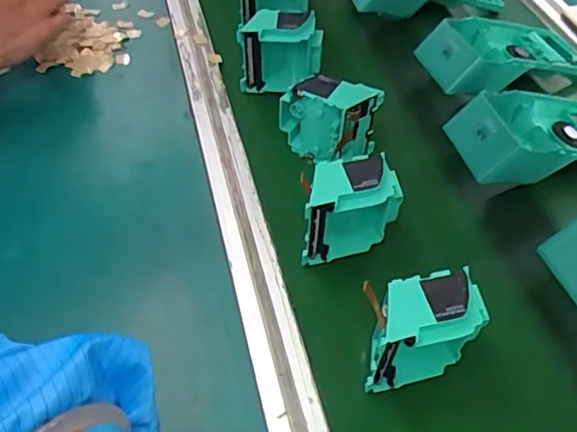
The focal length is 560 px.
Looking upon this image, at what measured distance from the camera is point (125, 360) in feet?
0.892

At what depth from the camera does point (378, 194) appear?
400 mm

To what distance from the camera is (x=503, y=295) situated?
16.75 inches

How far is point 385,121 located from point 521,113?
0.414 feet

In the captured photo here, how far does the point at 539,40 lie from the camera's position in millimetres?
621

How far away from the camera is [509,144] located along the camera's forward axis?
0.467 m

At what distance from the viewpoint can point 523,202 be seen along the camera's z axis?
49.2 cm

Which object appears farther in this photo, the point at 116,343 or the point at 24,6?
the point at 24,6

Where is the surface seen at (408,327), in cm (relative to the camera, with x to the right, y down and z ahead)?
(7.0, 6.5, 32.9)

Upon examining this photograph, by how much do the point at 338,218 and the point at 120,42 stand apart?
1.111 ft

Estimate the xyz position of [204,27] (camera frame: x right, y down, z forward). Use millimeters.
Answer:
(-96, -216, 640)

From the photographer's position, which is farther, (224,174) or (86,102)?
(86,102)

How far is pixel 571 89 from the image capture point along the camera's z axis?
600mm

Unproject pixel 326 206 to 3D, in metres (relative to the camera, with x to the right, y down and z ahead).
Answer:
(0.027, -0.007, 0.393)

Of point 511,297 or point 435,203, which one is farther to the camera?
point 435,203

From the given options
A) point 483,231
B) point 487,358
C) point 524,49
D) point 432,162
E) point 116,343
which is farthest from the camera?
point 524,49

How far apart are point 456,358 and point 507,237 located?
0.128m

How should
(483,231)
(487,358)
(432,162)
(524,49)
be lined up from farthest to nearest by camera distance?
(524,49) > (432,162) > (483,231) > (487,358)

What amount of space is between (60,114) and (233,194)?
22.3 cm

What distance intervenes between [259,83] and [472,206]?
0.242m

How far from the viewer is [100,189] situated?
516mm

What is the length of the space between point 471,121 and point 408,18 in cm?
22.6

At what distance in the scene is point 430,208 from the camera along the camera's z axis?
491 millimetres
